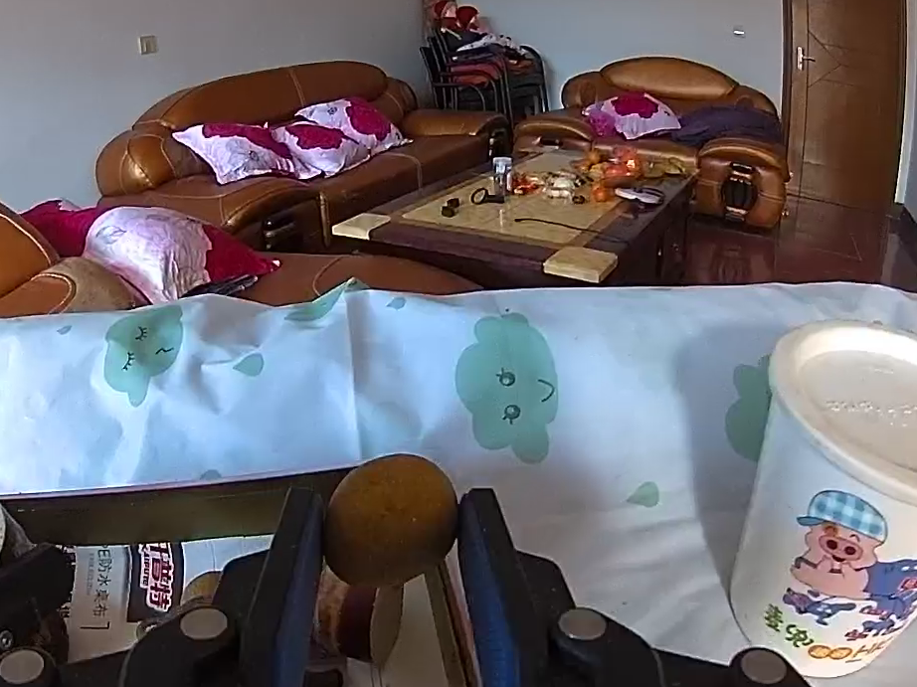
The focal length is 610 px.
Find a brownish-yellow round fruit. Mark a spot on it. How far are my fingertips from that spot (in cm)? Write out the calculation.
Where the fingertips would meet: pixel (390, 518), depth ≈ 12.9 cm
Brownish-yellow round fruit: pixel (391, 510), depth ≈ 10.9 cm
Ahead = object depth - fingertip depth = 10.9 - 12.9 = -2.0 cm
Right of the fingertips ≈ 0.0 cm
Down from the fingertips ≈ -0.7 cm
Total distance = sqrt(ahead^2 + right^2 + down^2) = sqrt((-2.0)^2 + 0.0^2 + (-0.7)^2) = 2.1 cm
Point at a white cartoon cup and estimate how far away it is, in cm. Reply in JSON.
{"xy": [894, 497], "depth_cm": 10.8}
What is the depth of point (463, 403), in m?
0.26
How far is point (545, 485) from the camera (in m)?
0.24
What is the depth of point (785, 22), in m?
2.91
